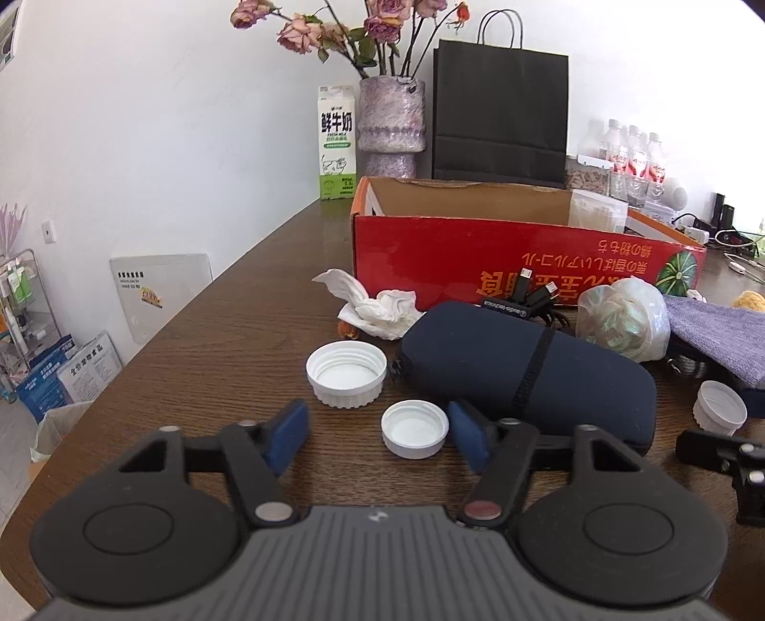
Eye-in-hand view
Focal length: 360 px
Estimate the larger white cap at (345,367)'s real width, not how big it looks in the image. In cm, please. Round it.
It measures about 4 cm.

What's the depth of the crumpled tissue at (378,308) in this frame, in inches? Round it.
Around 8 in.

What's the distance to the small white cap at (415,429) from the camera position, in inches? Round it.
Roughly 6 in.

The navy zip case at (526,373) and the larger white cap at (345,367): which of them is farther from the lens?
My answer is the larger white cap.

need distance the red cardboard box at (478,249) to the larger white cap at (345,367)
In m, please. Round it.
I get 0.12 m.

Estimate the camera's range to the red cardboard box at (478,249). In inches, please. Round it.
Depth: 9 in.

